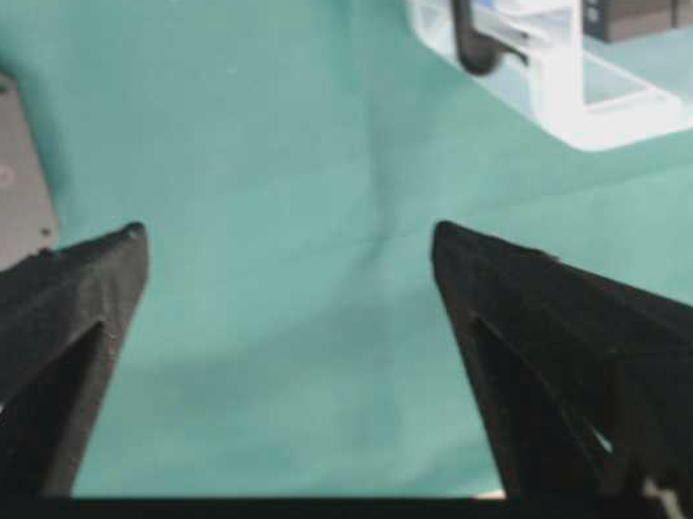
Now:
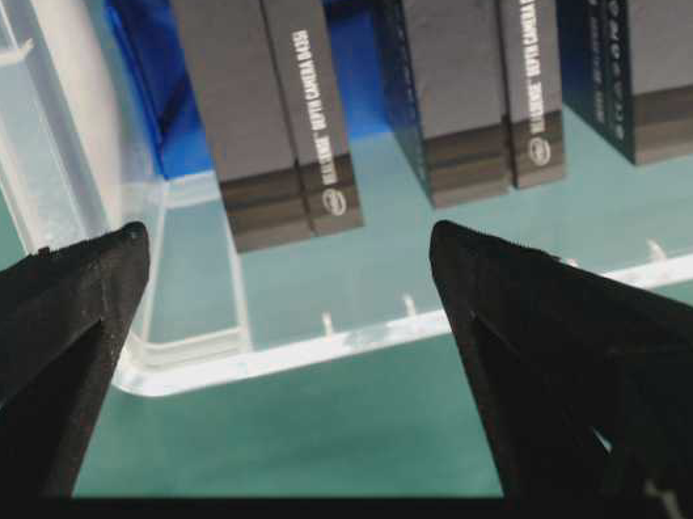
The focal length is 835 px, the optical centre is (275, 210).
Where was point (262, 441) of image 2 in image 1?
hidden
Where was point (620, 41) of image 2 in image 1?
out of view
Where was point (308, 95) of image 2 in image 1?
out of view
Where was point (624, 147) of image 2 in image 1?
out of view
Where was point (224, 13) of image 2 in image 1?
out of view
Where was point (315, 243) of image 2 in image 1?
[662, 40]
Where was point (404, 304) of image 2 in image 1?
out of view
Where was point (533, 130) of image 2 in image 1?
out of view
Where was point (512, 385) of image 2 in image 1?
on the gripper
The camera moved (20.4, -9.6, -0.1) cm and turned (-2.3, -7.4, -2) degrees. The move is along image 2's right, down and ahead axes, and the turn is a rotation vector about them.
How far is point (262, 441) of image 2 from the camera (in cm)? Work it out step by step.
Match in image 1: hidden, so can't triangulate
Depth by eye ≈ 51.0 cm
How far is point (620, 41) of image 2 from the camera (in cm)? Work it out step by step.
Match in image 1: out of view, so can't triangulate
Depth by eye ≈ 31.4 cm
